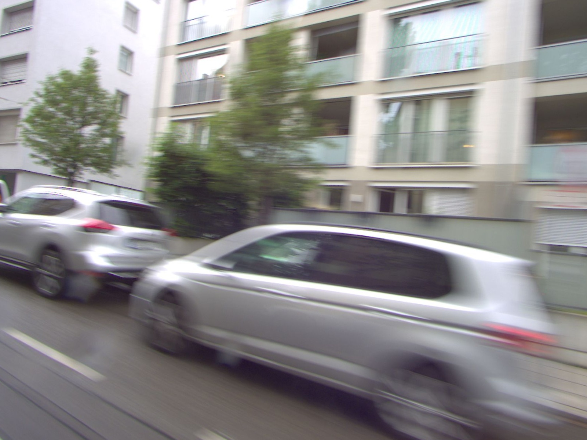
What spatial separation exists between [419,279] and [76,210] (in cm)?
532

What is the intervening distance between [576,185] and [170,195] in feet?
29.6

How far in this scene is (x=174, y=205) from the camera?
10133 millimetres

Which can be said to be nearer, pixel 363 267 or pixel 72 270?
pixel 363 267

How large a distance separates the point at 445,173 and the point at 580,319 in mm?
6054

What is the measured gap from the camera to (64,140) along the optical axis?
13.4 m

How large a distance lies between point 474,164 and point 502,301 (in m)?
8.93

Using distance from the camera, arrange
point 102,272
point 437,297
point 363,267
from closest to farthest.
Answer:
point 437,297, point 363,267, point 102,272

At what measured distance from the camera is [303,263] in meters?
3.47

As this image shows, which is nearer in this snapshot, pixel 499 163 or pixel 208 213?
pixel 499 163

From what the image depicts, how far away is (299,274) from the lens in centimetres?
340

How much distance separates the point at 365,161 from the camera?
39.4 feet

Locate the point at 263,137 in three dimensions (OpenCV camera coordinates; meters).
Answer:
(-0.65, -1.75, 8.05)

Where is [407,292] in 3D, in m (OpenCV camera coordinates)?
(0.96, 0.59, 3.00)

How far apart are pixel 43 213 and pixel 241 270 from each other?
440 centimetres

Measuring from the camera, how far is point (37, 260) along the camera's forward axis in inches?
233

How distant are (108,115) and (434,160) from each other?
38.9 ft

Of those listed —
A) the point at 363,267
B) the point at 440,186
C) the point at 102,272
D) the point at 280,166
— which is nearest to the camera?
the point at 363,267

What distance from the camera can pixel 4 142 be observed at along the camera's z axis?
69.1ft

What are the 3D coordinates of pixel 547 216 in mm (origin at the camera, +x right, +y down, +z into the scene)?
(6967, -99, 9720)

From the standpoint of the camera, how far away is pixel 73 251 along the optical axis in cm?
547

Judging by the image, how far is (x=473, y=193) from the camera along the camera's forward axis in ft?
33.8

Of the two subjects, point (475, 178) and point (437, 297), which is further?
point (475, 178)
